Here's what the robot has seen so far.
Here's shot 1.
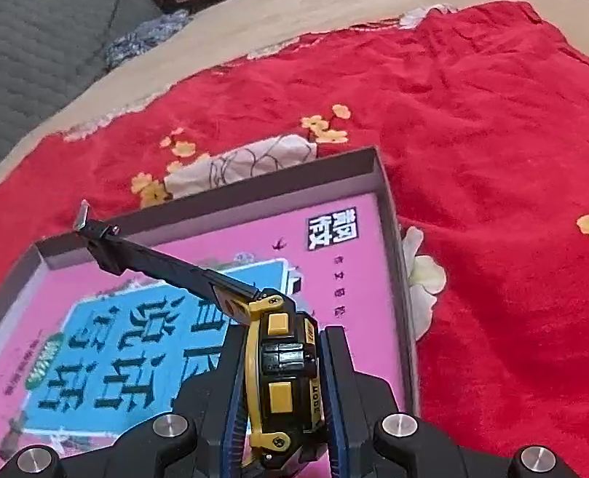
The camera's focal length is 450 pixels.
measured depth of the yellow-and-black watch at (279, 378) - 4 inches.
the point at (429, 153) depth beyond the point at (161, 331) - 2 inches.
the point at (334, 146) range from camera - 14 inches.
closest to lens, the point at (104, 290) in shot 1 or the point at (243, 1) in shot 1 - The point at (104, 290) in shot 1.
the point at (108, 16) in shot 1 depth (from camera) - 53 inches.
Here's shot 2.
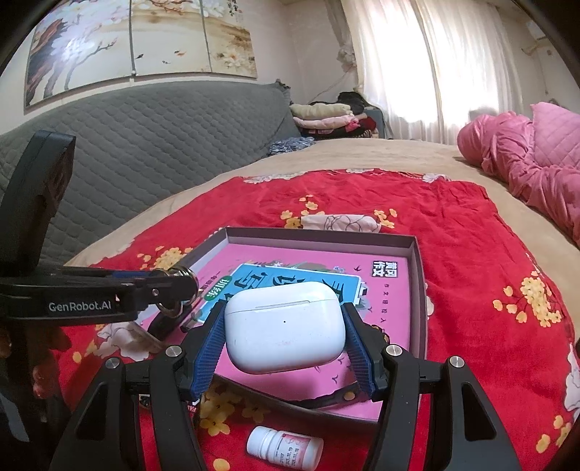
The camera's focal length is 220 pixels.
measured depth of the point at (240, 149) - 46 inches.
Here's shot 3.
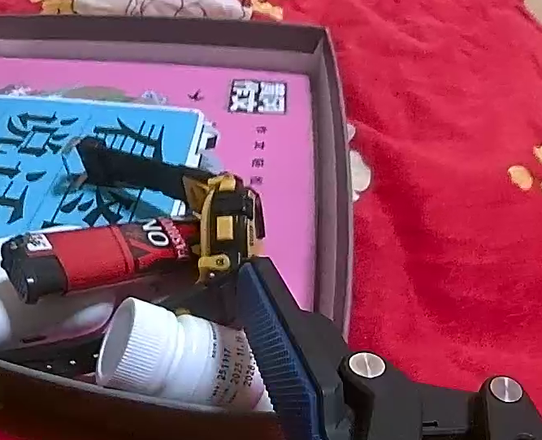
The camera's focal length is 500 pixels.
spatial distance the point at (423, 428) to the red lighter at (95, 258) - 4 inches.
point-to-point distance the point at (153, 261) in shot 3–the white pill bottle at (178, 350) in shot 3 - 2 inches.
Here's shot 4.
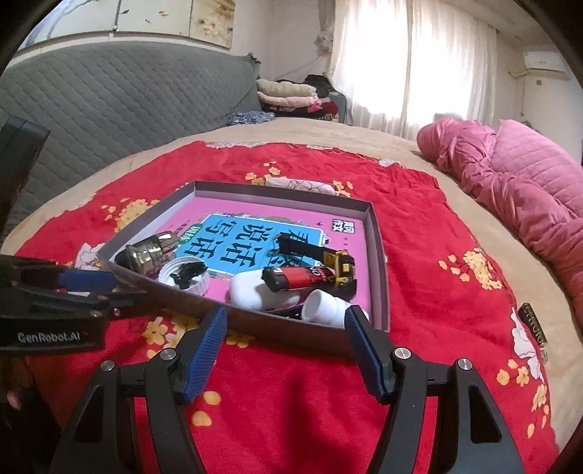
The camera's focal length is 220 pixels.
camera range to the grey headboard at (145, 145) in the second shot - 27 inches.
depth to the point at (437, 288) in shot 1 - 8 inches.
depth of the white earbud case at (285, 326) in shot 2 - 4 inches.
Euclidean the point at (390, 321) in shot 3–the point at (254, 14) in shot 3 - 10 inches.
